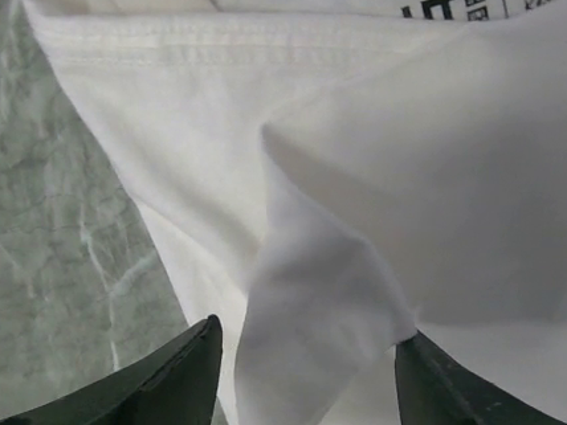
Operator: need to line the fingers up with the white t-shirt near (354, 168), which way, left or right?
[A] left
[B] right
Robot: B
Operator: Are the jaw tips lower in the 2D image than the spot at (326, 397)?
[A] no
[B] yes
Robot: A
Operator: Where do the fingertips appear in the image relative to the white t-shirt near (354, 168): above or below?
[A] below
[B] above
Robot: A
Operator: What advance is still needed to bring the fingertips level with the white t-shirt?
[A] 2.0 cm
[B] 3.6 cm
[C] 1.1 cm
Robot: B
